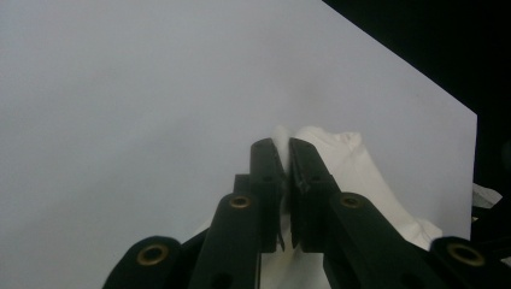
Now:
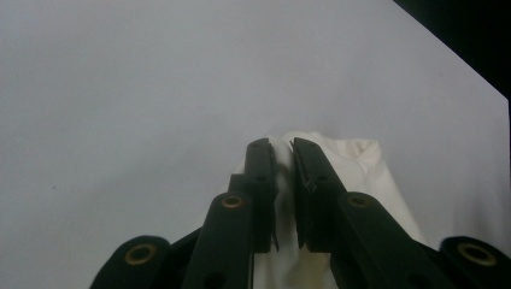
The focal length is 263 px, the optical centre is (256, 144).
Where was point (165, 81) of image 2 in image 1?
[228, 97]
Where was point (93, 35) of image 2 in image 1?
[187, 71]
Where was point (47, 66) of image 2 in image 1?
[168, 88]
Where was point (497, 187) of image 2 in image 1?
[459, 175]
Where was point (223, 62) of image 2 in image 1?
[260, 86]
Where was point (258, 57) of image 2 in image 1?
[281, 83]
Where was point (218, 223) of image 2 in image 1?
on the gripper
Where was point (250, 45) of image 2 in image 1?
[275, 76]
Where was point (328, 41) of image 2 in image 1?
[328, 73]
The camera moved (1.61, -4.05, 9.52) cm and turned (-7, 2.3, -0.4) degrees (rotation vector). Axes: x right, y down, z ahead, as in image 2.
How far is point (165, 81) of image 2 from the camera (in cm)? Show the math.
Match in image 1: (228, 97)
Lens distortion: small
Without the rotation = (228, 97) rotated by (7, -2.3, 0.4) degrees = (217, 62)
Shift in x = 217 − 165 = 52 px
Pixels from centre = 217 − 256 = -39 px
Depth = (focal length × move right − pixels from centre × move ahead) / shift = (263 × 1.61 − (-39) × 9.52) / 52 = (423.43 − (-371.28)) / 52 = 794.71 / 52 = 15.3 cm
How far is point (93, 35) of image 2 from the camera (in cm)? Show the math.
Match in image 1: (187, 71)
Lens distortion: small
Without the rotation = (187, 71) rotated by (7, -2.3, 0.4) degrees = (173, 33)
Shift in x = 173 − 93 = 80 px
Pixels from centre = 173 − 256 = -83 px
Depth = (focal length × move right − pixels from centre × move ahead) / shift = (263 × 1.61 − (-83) × 9.52) / 80 = (423.43 − (-790.16)) / 80 = 1213.59 / 80 = 15.2 cm
